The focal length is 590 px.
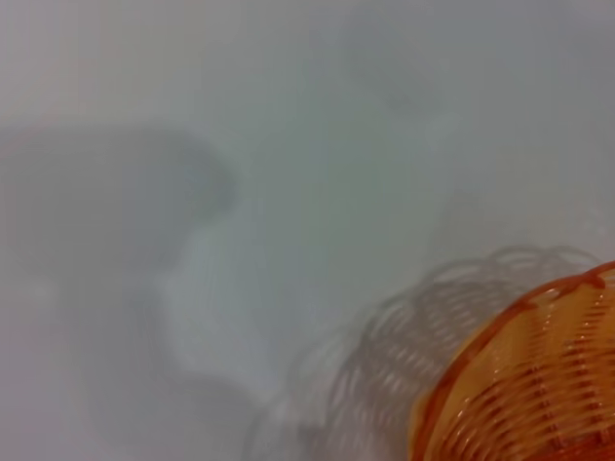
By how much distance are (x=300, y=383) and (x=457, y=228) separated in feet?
0.334

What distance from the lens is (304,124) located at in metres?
0.262

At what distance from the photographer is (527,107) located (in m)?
0.300

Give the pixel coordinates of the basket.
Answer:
[534, 385]

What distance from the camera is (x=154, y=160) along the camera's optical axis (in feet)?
0.787

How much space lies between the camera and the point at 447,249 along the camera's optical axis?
0.271m

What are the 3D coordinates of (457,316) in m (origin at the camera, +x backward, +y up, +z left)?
(-0.265, -0.038, -0.067)

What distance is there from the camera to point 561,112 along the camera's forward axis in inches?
12.01

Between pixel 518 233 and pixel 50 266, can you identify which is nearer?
pixel 50 266

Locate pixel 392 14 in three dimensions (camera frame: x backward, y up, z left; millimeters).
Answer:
(-287, 104, -40)

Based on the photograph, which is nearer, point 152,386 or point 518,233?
point 152,386

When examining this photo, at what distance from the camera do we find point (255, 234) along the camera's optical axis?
0.806ft

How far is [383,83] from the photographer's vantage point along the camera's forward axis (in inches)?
11.00

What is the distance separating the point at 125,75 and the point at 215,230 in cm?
7.3

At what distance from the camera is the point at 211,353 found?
9.11 inches

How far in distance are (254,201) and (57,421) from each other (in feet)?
0.363

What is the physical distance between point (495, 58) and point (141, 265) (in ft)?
0.652
